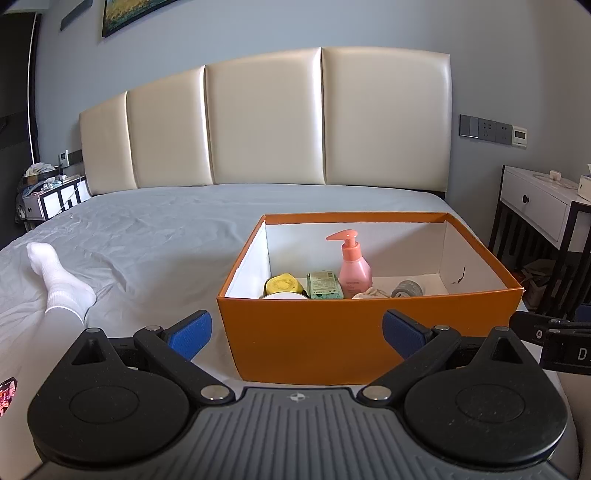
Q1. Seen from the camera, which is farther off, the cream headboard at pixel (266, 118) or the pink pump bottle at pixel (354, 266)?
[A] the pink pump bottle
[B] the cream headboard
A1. B

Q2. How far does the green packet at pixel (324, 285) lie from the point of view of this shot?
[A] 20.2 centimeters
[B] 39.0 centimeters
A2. B

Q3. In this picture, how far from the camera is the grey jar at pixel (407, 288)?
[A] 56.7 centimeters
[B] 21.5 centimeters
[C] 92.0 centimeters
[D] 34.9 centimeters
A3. D

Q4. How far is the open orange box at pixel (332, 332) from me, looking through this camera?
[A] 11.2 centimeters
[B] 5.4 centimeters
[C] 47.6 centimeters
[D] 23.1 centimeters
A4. D

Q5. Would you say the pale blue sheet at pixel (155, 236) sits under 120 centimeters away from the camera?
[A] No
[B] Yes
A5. B

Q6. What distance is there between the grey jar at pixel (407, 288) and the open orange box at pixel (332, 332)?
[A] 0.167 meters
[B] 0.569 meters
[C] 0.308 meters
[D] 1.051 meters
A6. A

